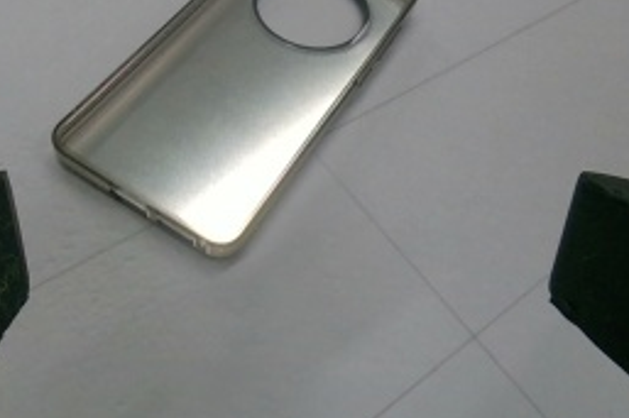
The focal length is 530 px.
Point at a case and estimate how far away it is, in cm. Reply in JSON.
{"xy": [226, 113], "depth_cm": 20.8}
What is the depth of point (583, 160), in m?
0.22
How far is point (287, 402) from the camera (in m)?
0.16
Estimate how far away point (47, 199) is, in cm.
18.1
